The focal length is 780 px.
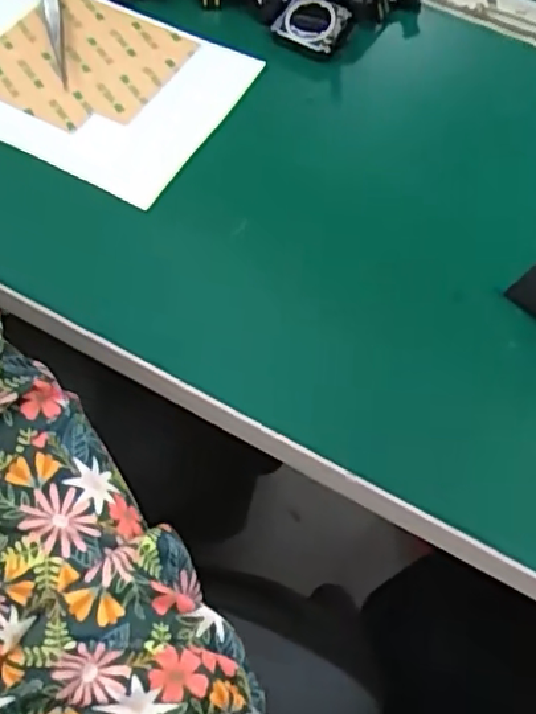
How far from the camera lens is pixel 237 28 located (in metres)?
0.466

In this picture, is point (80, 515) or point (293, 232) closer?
point (80, 515)

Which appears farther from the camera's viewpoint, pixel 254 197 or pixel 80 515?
pixel 254 197

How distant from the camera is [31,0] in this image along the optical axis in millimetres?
468

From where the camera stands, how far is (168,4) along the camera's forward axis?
47.5 cm

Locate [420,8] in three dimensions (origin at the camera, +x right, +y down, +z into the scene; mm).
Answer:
(94, -216, 485)

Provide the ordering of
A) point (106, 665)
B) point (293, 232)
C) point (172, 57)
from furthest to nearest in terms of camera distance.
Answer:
1. point (293, 232)
2. point (172, 57)
3. point (106, 665)

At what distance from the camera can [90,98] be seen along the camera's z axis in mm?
426

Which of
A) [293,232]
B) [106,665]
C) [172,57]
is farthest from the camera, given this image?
[293,232]

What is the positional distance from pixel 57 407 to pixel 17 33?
0.268 meters

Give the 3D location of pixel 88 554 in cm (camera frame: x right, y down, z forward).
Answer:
(-6.3, 6.9, 27.0)

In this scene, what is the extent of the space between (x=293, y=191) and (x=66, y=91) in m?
0.147

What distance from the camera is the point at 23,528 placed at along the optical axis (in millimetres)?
268

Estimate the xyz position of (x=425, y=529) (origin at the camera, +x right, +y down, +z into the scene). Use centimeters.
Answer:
(6.4, 7.0, 32.2)

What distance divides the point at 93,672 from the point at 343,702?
27.1cm

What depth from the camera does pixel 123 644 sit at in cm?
25.5

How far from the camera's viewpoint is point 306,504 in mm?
1088

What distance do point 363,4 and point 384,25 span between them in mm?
19

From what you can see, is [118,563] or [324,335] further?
[324,335]

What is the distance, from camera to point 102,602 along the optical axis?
0.263m

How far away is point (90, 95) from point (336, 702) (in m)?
0.387

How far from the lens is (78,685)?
255 millimetres

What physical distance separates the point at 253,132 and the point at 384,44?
94 millimetres
